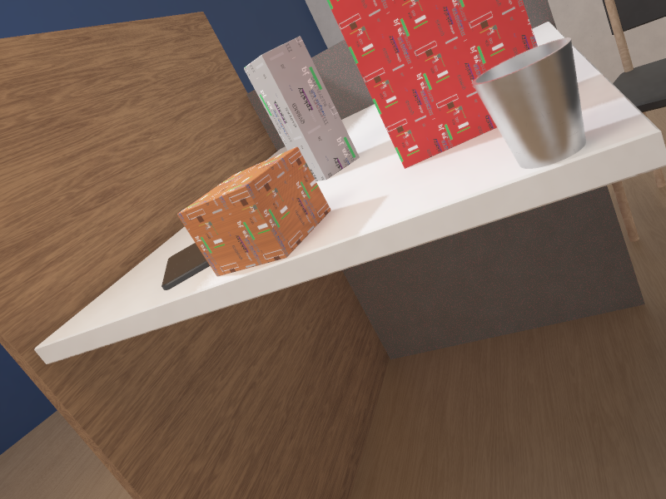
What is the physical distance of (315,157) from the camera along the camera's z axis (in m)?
0.743

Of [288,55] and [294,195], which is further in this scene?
[288,55]

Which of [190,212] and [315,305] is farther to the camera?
[315,305]

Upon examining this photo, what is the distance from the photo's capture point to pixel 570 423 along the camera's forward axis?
1161 millimetres

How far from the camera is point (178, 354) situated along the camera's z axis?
932mm

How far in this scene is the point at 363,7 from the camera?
0.527 meters

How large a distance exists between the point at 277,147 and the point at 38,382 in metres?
0.941

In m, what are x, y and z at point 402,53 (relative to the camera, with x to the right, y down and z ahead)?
(0.075, -0.212, 0.540)

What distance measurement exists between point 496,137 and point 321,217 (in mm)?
206

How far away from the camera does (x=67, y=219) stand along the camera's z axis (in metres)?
0.816

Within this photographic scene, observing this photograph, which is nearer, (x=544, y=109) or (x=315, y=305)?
(x=544, y=109)

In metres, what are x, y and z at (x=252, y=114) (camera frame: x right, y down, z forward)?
(-0.230, -0.387, 1.429)

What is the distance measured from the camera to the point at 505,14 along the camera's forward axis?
0.511 metres

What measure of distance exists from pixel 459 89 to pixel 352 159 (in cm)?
25.6

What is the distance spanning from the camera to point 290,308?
1299 millimetres

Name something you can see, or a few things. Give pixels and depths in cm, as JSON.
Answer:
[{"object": "phone", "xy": [183, 266], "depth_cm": 65.9}, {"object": "box", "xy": [256, 214], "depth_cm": 49.1}, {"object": "cup", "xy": [536, 104], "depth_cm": 36.8}]

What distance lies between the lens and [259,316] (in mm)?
1177

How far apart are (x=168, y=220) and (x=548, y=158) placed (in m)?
0.801
